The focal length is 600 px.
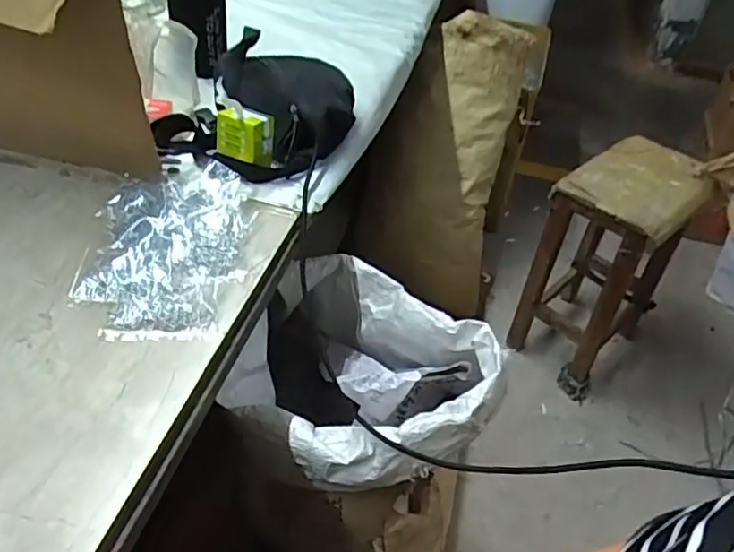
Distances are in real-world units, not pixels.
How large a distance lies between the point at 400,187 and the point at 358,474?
103.0 cm

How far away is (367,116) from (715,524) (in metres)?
0.717

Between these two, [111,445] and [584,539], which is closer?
[111,445]

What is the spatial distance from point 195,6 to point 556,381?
1227 millimetres

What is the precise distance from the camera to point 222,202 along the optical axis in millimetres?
644

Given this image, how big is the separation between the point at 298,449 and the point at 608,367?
48.75 inches

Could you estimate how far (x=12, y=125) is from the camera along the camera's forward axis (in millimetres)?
711

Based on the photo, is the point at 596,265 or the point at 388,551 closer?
the point at 388,551

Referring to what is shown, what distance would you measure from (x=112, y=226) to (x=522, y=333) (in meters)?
1.166

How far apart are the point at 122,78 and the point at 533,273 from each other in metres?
1.105

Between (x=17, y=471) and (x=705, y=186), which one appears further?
(x=705, y=186)

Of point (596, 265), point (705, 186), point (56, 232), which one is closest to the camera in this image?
point (56, 232)

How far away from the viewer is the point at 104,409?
448mm

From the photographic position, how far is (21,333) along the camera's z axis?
50.0cm

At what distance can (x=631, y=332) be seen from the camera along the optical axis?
5.746ft

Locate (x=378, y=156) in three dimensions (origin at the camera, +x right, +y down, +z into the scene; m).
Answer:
(0.028, -0.300, 1.501)

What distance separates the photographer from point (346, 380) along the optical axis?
685 mm

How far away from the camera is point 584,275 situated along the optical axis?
177.8cm

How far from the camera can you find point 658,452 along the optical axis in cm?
145.1

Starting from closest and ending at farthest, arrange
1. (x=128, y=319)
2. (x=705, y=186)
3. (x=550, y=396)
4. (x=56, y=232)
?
(x=128, y=319), (x=56, y=232), (x=705, y=186), (x=550, y=396)

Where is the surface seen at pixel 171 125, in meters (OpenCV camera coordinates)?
(-0.244, -0.188, 0.745)

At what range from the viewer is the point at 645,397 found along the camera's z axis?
1.568m

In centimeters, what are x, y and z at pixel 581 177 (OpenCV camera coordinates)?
(48.2, -22.0, 134.4)
